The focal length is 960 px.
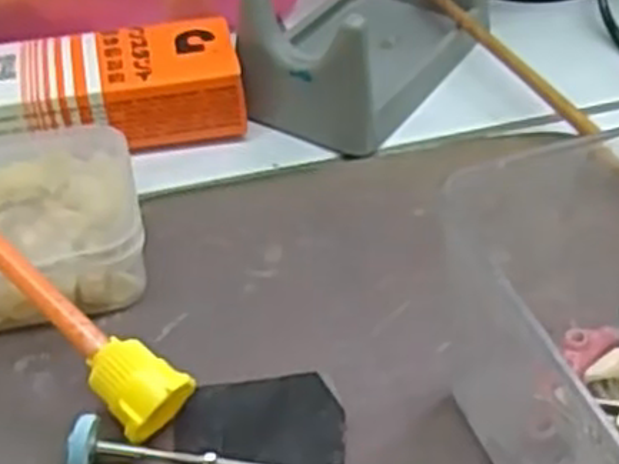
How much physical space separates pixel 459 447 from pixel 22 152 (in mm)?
142

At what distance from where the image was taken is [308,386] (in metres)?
0.23

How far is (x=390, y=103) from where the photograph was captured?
322 mm

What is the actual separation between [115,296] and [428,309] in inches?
3.17

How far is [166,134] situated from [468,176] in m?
0.09

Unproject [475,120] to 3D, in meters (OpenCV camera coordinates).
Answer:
(0.055, -0.037, 0.312)

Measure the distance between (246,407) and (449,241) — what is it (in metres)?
0.08

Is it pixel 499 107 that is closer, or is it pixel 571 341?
pixel 571 341

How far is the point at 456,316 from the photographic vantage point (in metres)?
0.24

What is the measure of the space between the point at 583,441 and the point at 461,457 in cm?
2.8

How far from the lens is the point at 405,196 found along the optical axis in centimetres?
28.4

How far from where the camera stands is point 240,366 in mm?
233

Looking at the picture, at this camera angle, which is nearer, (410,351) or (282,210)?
(410,351)

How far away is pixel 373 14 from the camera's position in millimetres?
354

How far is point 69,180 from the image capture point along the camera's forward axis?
263 mm

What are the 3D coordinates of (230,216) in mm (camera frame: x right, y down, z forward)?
(-22, -4, 278)

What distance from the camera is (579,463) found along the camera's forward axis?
20.6 centimetres

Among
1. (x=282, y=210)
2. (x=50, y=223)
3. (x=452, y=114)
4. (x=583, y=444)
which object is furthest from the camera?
(x=452, y=114)

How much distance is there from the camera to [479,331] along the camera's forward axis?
9.41 inches

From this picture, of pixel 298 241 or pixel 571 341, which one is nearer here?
pixel 571 341

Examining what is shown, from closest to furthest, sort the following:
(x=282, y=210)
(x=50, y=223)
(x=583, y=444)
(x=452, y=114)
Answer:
(x=583, y=444)
(x=50, y=223)
(x=282, y=210)
(x=452, y=114)

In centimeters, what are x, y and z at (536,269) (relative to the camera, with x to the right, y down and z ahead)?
(6.1, 1.0, 25.2)
